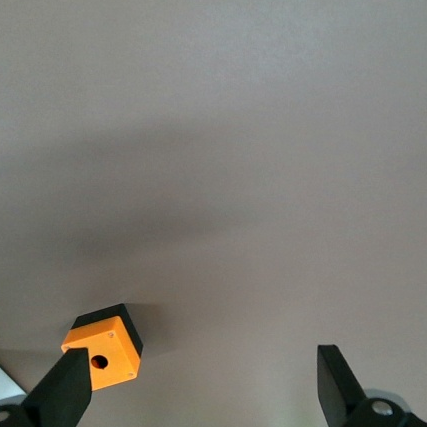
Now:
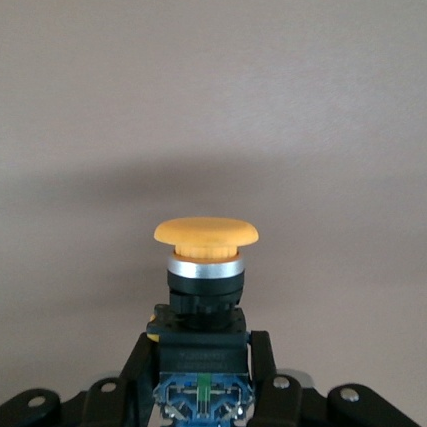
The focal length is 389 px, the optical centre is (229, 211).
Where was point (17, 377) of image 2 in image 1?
[155, 181]
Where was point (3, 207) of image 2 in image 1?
[145, 65]
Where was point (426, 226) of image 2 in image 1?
[410, 66]
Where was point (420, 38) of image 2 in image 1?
out of view
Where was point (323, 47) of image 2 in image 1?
out of view
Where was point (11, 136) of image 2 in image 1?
[150, 15]
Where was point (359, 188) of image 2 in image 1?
[369, 42]
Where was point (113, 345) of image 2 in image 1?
[216, 155]
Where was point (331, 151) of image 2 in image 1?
[352, 17]
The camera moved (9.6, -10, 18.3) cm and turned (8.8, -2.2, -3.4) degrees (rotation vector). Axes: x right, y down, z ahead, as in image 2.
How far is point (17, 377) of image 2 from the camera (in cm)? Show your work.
Same point in image 1: (155, 181)
Lens distortion: small
Without the rotation = (155, 181) rotated by (-8.8, 2.2, 3.4) degrees = (171, 237)
Disparity in x = 171 - 17 = 154 px
Pixels from centre = 171 - 229 = -58 px
Depth = (focal length * move right - pixels from centre * move ahead) / disparity = (389 * 9.6 - (-58) * 18.3) / 154 = (3734.4 - (-1061.4)) / 154 = 4795.8 / 154 = 31.1 cm
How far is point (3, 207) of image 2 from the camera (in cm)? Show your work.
Same point in image 1: (145, 65)
Lens distortion: small
Without the rotation = (145, 65) rotated by (-8.8, 2.2, 3.4) degrees = (170, 127)
Disparity in x = 170 - 3 = 167 px
Pixels from centre = 170 - 229 = -59 px
Depth = (focal length * move right - pixels from centre * move ahead) / disparity = (389 * 9.6 - (-59) * 18.3) / 167 = (3734.4 - (-1079.7)) / 167 = 4814.1 / 167 = 28.8 cm
